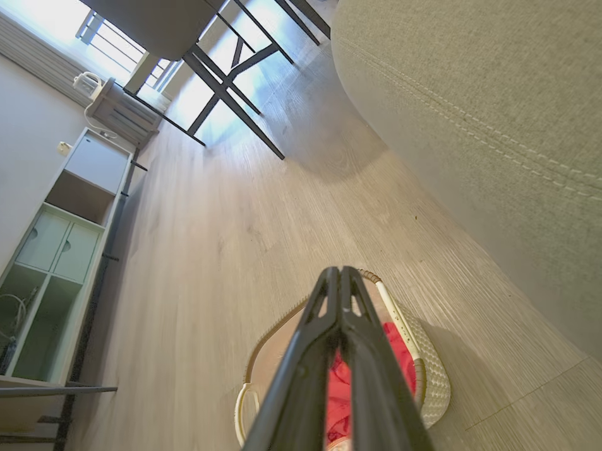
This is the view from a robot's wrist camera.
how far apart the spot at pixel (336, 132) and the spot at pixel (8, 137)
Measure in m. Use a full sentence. The distance separating the spot at pixel (336, 132) and the spot at pixel (8, 137) is roughly 2.656 m.
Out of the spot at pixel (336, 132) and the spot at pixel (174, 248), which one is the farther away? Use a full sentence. For the spot at pixel (336, 132) versus the spot at pixel (174, 248), the deeper object is the spot at pixel (174, 248).
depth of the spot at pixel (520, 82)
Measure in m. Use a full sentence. The camera is separated from the spot at pixel (520, 82) by 0.169 m.
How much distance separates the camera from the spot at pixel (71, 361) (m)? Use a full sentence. The picture puts the spot at pixel (71, 361) at a depth of 1.452 m.
